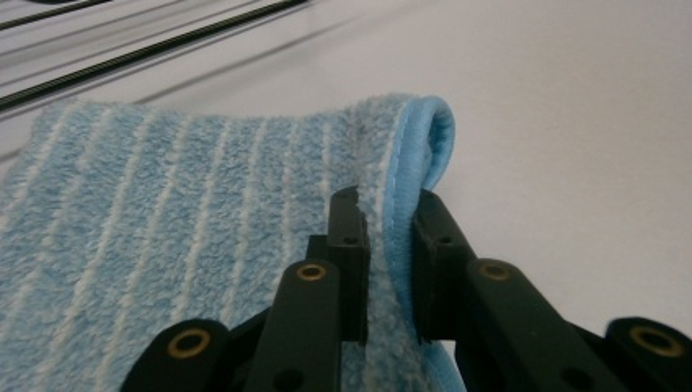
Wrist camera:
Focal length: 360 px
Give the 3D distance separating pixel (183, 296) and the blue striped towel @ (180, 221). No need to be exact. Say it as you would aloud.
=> Three centimetres
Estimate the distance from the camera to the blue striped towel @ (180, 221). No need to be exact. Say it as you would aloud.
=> Twelve centimetres
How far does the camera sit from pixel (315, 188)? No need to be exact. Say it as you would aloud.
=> Twelve centimetres
